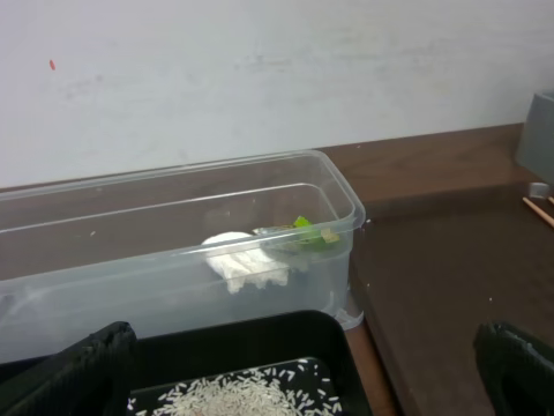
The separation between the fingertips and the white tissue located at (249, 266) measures 16.8 cm.
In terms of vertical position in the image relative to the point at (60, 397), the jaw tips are further up.
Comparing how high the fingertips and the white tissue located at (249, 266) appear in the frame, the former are lower.
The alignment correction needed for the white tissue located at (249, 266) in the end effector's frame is 3.8 cm left and 7.8 cm down.
